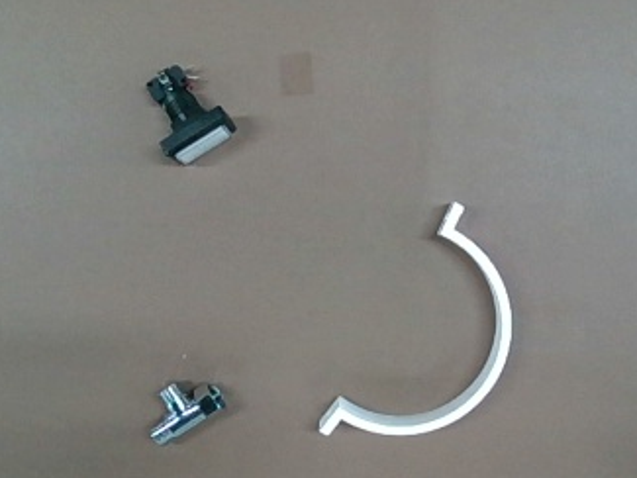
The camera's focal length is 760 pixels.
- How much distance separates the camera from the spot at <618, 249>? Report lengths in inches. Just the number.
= 22
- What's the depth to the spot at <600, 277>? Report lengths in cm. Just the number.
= 56
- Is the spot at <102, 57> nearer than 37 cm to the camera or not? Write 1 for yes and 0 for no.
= 0
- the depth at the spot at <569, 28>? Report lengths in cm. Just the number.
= 56
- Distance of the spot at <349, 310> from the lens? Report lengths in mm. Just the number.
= 568
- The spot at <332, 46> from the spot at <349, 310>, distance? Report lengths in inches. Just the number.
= 8
